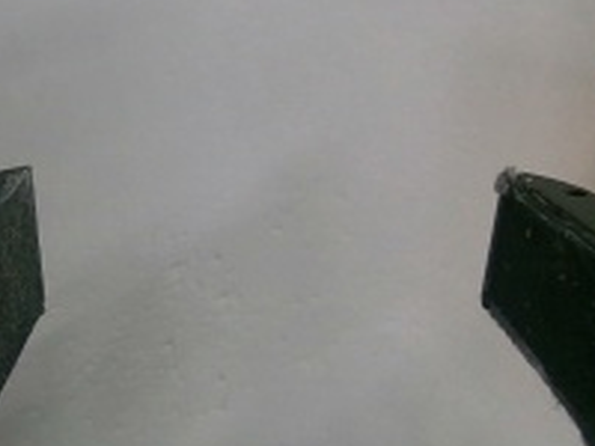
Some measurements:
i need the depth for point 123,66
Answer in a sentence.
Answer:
The depth of point 123,66 is 162mm.
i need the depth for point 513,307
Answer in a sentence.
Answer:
The depth of point 513,307 is 104mm.
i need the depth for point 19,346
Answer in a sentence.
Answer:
The depth of point 19,346 is 95mm.
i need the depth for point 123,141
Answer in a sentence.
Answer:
The depth of point 123,141 is 153mm.
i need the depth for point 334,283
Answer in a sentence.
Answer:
The depth of point 334,283 is 154mm.
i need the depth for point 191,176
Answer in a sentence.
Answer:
The depth of point 191,176 is 155mm.
